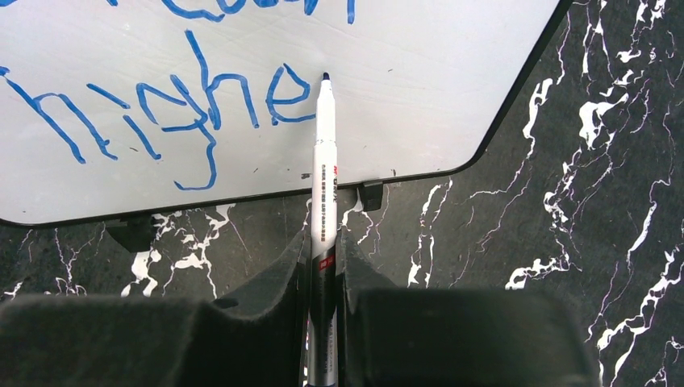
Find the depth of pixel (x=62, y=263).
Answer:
about 23.6 centimetres
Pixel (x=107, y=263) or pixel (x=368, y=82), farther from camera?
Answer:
pixel (x=107, y=263)
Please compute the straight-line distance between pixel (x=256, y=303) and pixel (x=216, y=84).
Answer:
about 10.7 centimetres
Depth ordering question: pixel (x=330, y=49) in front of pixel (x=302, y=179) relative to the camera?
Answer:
yes
